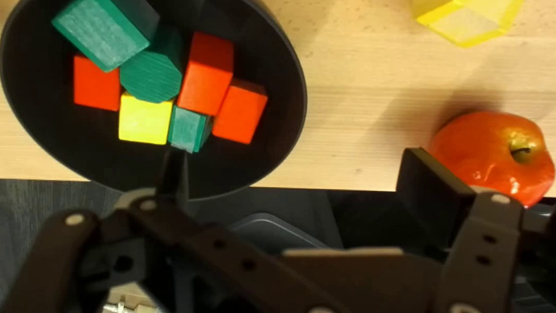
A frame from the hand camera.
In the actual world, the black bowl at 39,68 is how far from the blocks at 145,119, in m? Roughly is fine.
approx 0.07 m
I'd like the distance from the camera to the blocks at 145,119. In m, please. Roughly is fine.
Maybe 0.26 m.
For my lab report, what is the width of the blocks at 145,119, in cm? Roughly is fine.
Around 3 cm across.
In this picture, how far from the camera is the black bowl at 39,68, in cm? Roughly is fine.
I'd say 23 cm.
